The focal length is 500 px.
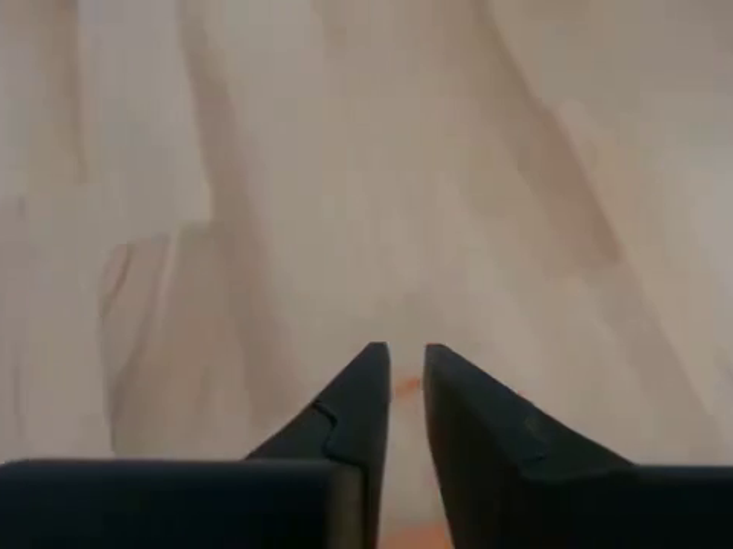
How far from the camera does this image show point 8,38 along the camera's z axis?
229 mm

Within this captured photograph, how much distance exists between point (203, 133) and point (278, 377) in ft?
0.35

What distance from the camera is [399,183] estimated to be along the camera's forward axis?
0.19 m

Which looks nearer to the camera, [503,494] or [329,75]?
[503,494]

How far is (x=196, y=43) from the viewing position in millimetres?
224

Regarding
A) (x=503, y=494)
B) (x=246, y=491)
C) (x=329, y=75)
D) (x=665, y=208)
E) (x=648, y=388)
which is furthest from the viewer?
(x=329, y=75)

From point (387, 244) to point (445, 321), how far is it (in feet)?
0.12

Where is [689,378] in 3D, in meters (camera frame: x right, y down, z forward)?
(0.105, 0.034, 0.159)

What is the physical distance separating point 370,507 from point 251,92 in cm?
18.9

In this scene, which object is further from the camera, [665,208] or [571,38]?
[571,38]

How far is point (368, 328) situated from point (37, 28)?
0.21 m

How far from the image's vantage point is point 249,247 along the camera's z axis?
0.18 meters

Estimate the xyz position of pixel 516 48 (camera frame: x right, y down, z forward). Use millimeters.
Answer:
(66, -100, 217)

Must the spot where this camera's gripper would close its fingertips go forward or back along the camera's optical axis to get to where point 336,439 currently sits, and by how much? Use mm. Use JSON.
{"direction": "back", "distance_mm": 46}

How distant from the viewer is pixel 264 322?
171 millimetres

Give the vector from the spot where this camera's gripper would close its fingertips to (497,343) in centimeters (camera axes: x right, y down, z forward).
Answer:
(3.3, 0.4, 5.7)

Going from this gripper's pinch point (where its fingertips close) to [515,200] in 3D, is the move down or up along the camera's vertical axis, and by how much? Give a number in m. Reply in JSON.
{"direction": "up", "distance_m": 0.047}

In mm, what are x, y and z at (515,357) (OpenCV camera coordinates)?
(49, 28, 163)

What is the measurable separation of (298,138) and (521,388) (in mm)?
128

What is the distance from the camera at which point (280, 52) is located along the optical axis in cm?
22.1

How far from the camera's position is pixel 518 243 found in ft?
0.59

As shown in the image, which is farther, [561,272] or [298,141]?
[298,141]

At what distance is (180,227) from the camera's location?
187mm

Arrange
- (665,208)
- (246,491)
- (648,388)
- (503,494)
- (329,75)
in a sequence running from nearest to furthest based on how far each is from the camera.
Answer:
1. (246,491)
2. (503,494)
3. (648,388)
4. (665,208)
5. (329,75)

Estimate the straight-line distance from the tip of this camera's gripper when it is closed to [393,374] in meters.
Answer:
0.06

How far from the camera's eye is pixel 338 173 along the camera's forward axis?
0.19 meters

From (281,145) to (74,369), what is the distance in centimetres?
11.2
